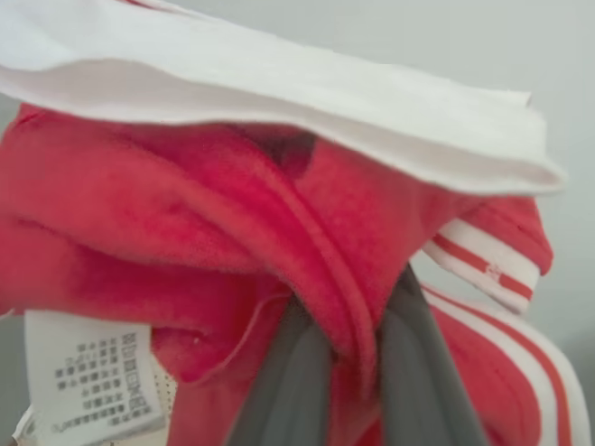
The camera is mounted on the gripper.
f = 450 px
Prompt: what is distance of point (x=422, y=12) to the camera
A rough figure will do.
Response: About 47 centimetres.

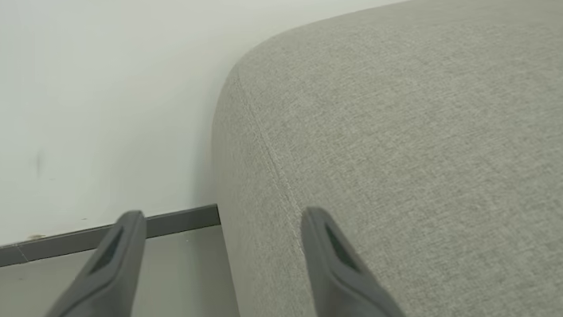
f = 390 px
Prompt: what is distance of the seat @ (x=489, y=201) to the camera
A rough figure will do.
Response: About 19 centimetres.

